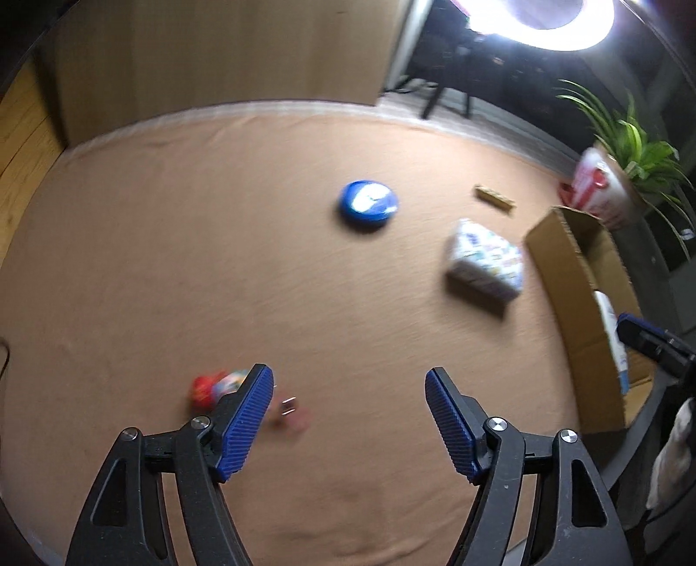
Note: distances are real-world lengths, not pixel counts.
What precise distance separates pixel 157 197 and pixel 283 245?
14.8 centimetres

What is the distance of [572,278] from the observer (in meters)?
0.207

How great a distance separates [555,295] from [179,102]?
0.558 m

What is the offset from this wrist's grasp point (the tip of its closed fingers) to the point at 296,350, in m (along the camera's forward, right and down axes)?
(0.044, -0.035, 0.001)

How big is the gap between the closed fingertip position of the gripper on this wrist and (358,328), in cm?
6.0

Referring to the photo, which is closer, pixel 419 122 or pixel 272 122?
pixel 272 122

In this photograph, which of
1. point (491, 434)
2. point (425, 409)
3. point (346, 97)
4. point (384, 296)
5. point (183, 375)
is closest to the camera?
point (491, 434)

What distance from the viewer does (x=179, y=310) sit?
16.6 cm

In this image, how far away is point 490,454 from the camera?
0.062 m

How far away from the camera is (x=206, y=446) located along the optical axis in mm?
63

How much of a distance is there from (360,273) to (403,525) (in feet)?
0.637

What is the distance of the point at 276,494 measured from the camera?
0.132 m

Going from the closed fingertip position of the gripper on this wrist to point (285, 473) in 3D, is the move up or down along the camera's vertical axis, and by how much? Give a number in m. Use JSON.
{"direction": "down", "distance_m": 0.076}

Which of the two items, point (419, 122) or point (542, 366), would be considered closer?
point (542, 366)

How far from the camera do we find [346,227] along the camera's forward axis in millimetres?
223

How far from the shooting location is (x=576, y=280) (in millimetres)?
202

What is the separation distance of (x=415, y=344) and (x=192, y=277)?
0.579 ft

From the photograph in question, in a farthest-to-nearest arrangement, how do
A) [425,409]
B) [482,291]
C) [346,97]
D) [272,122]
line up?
1. [346,97]
2. [272,122]
3. [482,291]
4. [425,409]

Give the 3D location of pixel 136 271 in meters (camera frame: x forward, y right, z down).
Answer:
(0.169, -0.175, -0.021)

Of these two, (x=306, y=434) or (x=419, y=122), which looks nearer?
(x=306, y=434)

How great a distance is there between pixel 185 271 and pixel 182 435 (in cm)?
15.2

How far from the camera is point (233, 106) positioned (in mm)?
285

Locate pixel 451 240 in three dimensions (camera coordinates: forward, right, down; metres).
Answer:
(0.243, 0.099, -0.055)

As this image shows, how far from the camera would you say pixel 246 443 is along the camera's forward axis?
7.8 cm

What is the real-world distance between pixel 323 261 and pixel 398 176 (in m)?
0.140

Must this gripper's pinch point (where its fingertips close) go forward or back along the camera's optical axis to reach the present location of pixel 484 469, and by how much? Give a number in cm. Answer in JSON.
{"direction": "back", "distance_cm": 7.5}

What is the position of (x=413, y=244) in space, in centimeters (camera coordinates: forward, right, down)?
(23.1, 5.7, -4.7)
